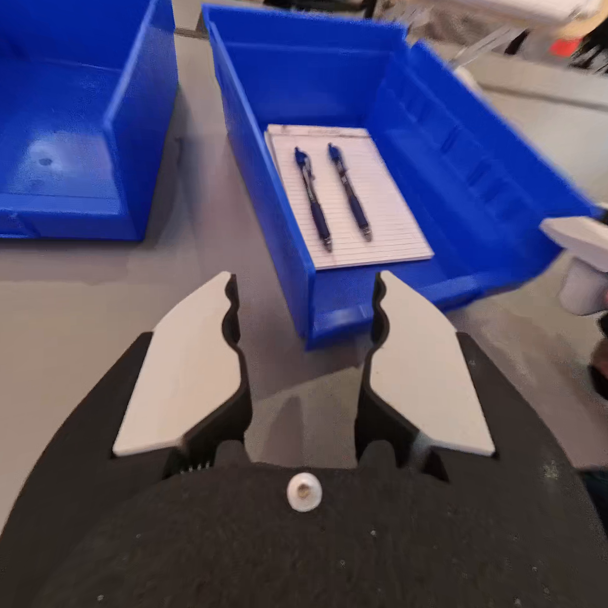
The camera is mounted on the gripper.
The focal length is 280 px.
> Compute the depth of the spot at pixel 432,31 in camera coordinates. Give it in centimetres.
Maybe 261.1 centimetres.
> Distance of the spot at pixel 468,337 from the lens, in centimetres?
8.8 centimetres, roughly.
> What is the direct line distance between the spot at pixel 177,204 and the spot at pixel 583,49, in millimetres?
Best guess: 3701 millimetres.
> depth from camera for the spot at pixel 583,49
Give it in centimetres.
The depth is 221.7 centimetres.
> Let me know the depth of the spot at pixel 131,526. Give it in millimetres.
Roughly 47 millimetres from the viewpoint.
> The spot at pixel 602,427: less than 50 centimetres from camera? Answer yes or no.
yes
